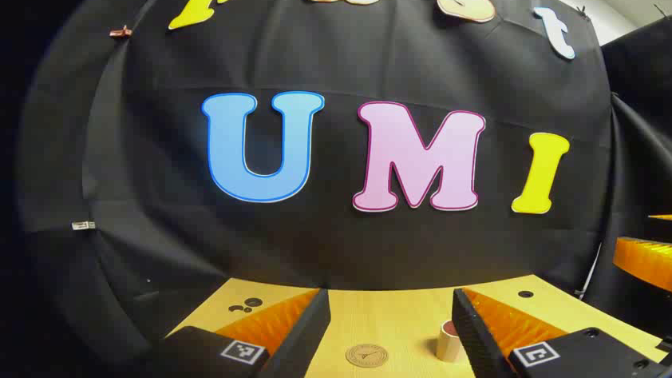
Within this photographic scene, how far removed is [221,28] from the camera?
56.9 cm

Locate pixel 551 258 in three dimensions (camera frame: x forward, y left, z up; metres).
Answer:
(0.658, -0.769, -0.311)

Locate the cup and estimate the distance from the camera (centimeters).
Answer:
(450, 342), 37.3 centimeters

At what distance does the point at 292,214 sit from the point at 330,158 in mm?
200

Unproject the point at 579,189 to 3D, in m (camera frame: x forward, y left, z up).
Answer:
(0.593, -0.842, -0.010)

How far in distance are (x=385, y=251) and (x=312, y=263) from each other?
0.221 meters

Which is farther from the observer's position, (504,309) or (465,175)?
(465,175)

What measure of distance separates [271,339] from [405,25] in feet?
2.593

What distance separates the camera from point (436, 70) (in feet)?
1.931

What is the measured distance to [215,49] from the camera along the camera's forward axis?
582mm

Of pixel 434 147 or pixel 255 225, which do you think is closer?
pixel 434 147

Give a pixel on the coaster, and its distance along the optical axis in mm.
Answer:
[365,355], 450 mm

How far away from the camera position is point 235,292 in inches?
27.34

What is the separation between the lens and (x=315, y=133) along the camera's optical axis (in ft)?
2.073

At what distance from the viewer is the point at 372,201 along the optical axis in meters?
0.663

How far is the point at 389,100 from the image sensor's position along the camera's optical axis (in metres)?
0.611

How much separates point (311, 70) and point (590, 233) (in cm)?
117.7

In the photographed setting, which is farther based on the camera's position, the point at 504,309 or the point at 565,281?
the point at 565,281

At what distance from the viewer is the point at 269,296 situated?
2.291 feet
